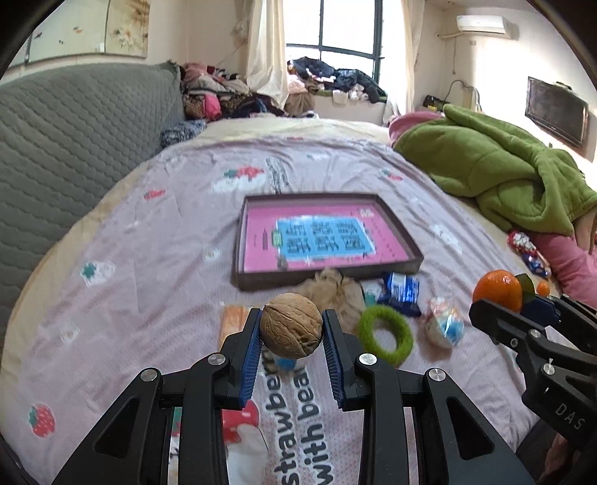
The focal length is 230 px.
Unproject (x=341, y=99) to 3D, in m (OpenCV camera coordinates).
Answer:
(0.572, -1.902, 2.286)

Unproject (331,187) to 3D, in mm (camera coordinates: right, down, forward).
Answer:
(93, -177, 570)

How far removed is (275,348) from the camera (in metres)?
0.099

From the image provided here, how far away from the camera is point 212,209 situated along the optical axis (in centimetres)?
47.2

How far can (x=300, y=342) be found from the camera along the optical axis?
9.7 cm

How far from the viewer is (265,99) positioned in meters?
1.862

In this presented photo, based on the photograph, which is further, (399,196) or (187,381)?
(399,196)

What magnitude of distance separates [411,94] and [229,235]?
293.5cm

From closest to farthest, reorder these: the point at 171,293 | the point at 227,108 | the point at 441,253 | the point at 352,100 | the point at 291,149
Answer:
the point at 171,293 < the point at 441,253 < the point at 291,149 < the point at 227,108 < the point at 352,100

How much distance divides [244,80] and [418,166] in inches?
81.46

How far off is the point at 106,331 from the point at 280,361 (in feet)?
0.834

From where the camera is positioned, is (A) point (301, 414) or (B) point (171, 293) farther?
(B) point (171, 293)

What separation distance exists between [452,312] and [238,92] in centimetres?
212.2

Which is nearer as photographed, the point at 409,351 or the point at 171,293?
the point at 409,351

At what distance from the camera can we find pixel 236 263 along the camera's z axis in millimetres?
322

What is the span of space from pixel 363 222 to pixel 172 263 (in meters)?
0.368

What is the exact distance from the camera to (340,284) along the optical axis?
0.281 meters

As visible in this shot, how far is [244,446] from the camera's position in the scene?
0.523 feet

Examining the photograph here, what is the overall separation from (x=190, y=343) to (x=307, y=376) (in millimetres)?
142

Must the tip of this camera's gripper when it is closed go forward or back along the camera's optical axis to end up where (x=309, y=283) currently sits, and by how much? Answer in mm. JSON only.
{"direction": "forward", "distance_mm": 147}

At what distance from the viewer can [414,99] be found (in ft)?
7.273

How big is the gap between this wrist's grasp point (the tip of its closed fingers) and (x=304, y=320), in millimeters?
32

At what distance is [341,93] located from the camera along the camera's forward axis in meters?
2.240

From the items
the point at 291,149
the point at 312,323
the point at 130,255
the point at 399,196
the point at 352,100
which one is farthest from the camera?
the point at 352,100

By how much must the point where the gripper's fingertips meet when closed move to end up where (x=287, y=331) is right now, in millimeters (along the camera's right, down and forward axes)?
(-3, -2, -34)

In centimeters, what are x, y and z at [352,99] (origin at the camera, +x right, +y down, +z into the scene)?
(71.3, -192.0, 230.0)

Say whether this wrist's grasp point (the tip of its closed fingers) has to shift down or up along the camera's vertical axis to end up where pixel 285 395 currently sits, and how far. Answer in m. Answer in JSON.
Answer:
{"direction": "down", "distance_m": 0.110}
